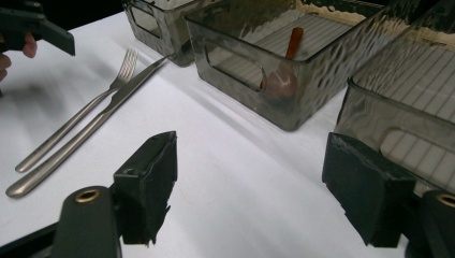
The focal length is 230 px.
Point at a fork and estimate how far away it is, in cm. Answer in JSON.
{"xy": [27, 163], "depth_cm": 23.0}
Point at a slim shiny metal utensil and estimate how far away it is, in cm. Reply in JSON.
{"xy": [27, 183], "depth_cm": 21.3}
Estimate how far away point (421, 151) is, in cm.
19.5
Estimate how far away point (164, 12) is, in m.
0.27
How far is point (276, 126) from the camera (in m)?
0.23
